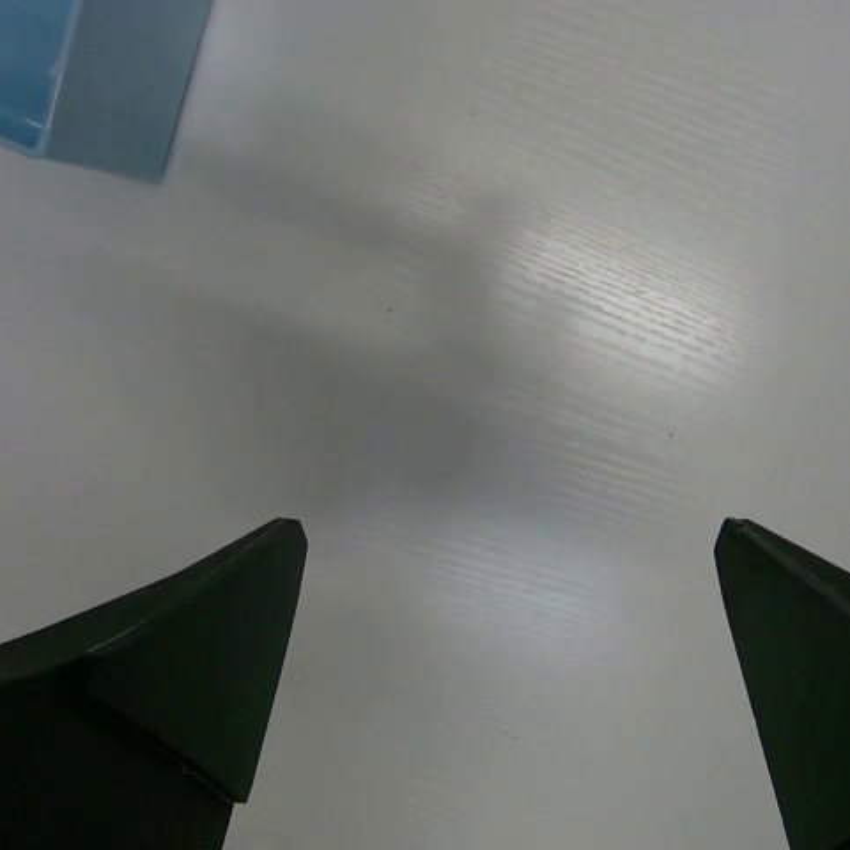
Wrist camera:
How far left or right of the fingertips is the light blue bin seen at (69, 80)?
A. left 107 mm
B. right 107 mm
A.

Report the depth value at the light blue bin.
A. 84 mm
B. 169 mm
B.

